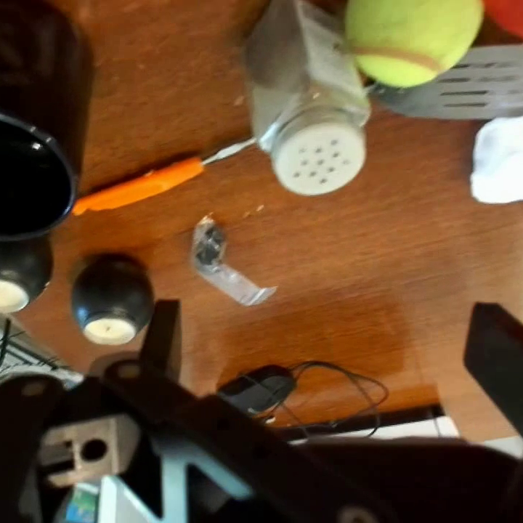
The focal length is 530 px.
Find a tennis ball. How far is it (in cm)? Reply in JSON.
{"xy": [409, 35], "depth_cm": 23.9}
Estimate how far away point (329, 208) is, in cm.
41.4
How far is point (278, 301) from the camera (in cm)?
51.6
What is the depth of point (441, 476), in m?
0.087
